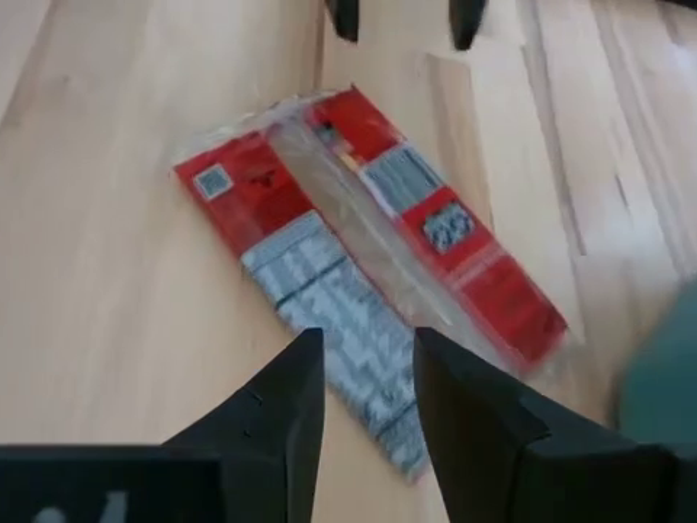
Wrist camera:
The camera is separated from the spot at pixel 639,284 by 254 mm.
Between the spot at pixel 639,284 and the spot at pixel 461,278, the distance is 115 mm.
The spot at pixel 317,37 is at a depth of 264 mm.
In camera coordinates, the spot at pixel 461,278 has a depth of 208 mm.
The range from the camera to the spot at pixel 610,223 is 268 mm.
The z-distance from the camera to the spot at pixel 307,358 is 86 mm.
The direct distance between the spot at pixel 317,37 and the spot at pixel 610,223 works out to 195 mm.
